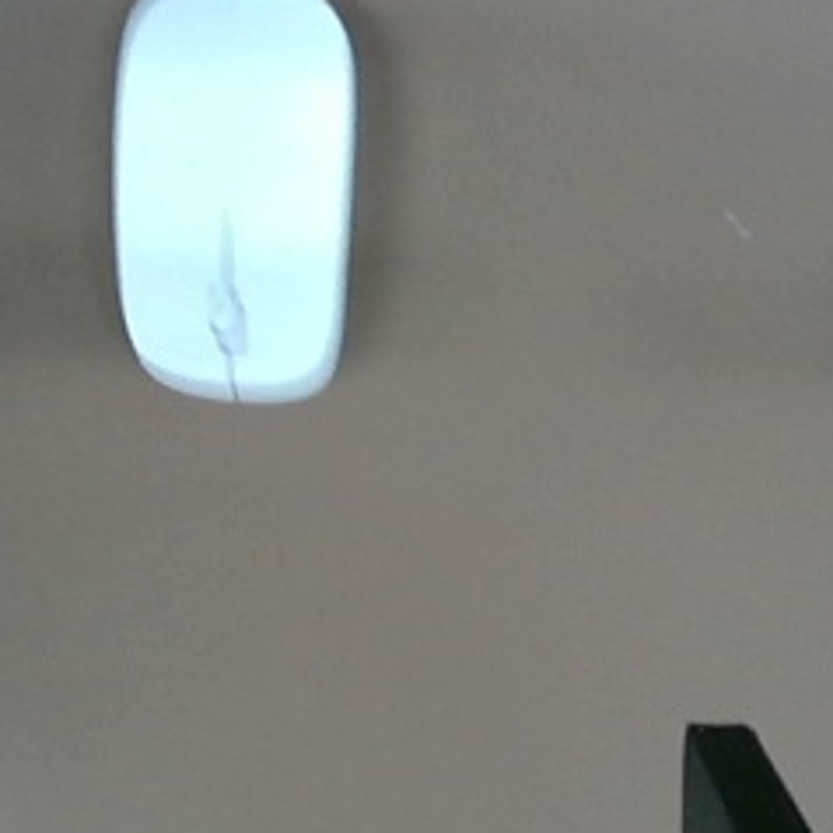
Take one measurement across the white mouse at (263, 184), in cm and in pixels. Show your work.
True size ≈ 6.0 cm
Opposite edges: (113, 179), (351, 188)
Apparent size = √((351 − 113)² + (188 − 179)²) = 238 px
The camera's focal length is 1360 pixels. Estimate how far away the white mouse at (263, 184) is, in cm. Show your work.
Distance from the camera = focal length × true size ÷ apparent size = 1360 × 6.0 ÷ 238 = 34.3 cm
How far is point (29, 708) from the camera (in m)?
0.417
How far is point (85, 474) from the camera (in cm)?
38.7
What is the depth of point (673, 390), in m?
0.369
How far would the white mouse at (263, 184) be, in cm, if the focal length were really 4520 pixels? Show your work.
Distance from the camera = focal length × true size ÷ apparent size = 4520 × 6.0 ÷ 238 = 113.9 cm
